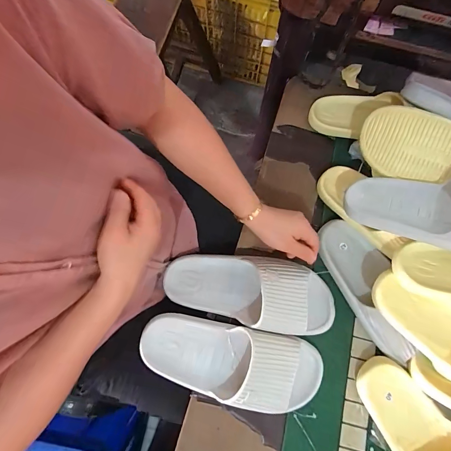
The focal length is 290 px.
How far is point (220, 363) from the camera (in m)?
0.390
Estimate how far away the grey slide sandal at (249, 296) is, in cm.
46.1
